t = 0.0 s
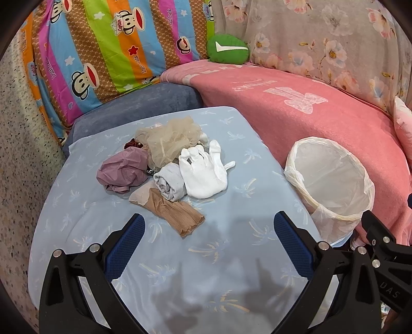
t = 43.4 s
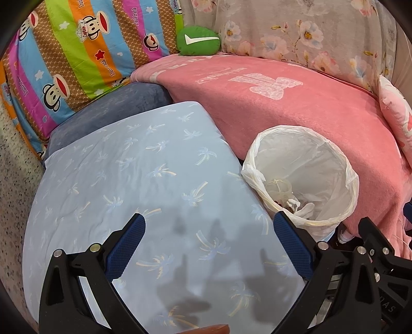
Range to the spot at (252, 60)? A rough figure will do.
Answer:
729 millimeters
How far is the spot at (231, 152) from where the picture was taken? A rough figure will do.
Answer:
328 millimeters
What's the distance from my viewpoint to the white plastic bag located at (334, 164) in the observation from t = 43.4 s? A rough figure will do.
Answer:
288 millimeters
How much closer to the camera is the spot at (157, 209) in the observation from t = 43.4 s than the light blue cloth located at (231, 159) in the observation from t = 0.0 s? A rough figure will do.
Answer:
99 millimeters
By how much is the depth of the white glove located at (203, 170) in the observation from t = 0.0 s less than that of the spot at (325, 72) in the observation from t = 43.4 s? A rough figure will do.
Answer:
350 millimeters
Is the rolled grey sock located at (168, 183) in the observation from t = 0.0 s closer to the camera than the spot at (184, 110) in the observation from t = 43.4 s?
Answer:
yes
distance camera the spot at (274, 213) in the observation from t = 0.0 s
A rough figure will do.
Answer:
241 millimeters
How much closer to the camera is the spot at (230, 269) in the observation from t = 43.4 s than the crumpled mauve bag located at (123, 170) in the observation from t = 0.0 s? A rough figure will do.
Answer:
82 millimeters
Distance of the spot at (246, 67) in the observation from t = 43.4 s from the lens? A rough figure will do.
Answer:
653 millimeters
